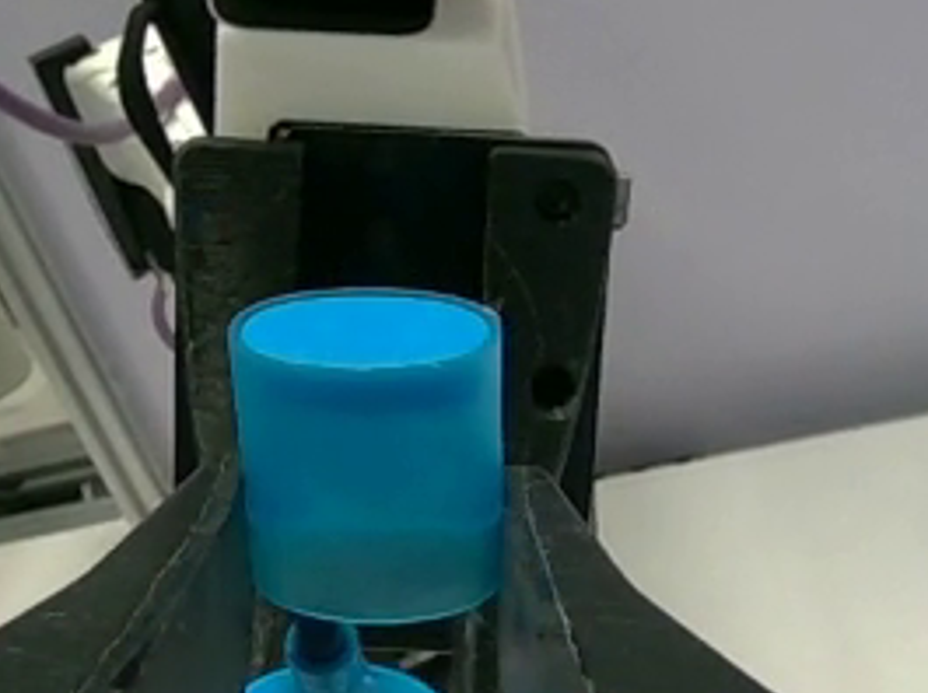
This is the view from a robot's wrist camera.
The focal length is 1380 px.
1. What's the actual width across the bright blue cap seen at (365, 386)?
Options: 41 millimeters | 26 millimeters
26 millimeters
2. What's the range from the camera to the bright blue cap seen at (365, 386)?
Options: 406 millimeters | 130 millimeters | 230 millimeters
130 millimeters
